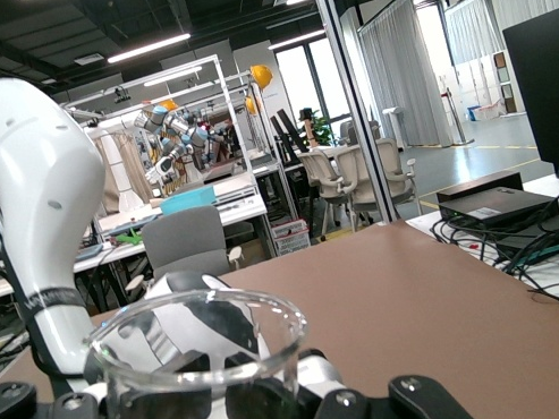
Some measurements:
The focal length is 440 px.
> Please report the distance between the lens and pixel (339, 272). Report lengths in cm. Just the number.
111.6
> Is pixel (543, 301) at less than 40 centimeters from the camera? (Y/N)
N
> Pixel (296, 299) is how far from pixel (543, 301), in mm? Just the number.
486
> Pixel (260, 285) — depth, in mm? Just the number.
1185
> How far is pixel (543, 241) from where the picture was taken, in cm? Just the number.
84.0
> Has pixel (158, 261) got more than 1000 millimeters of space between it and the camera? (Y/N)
Y
